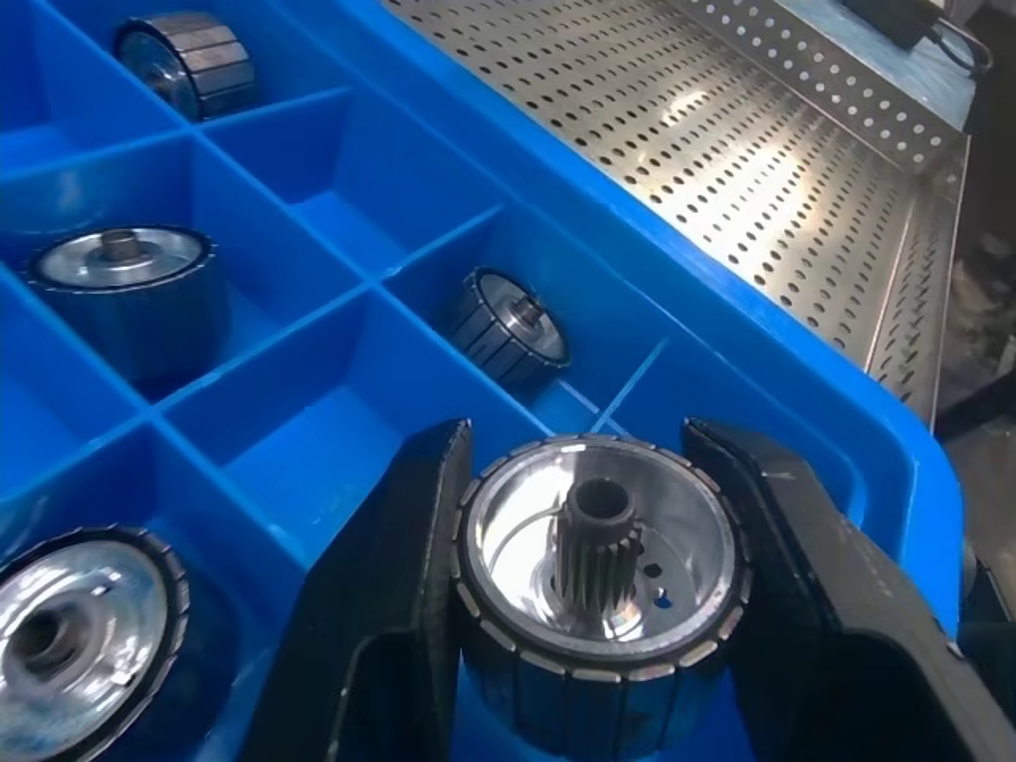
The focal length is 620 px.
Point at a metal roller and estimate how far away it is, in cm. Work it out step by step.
Location: (600, 572)
Edges: (459, 597), (746, 597)
Apparent span = 746 - 459 = 287 px
True span ≈ 3.3 cm
Depth = focal length · true span / apparent span = 620 · 3.3 / 287 = 7.1 cm
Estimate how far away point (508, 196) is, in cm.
17.1
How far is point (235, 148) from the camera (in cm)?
16.2
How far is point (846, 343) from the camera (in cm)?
29.6
